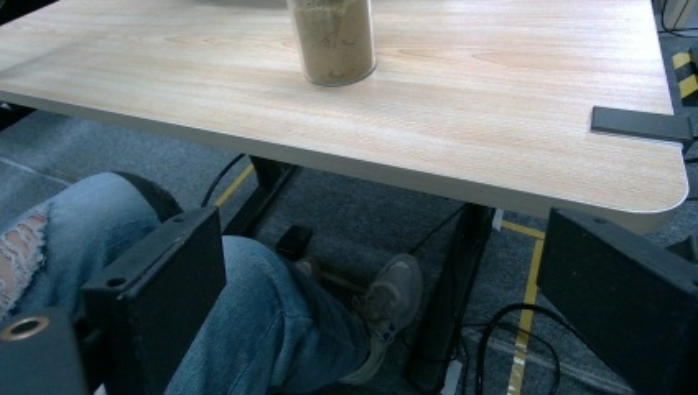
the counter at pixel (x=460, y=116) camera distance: 20.3 cm
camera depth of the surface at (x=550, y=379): 54.8 cm
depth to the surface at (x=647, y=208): 14.7 cm
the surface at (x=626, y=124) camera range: 17.6 cm
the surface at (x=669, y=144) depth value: 16.6 cm
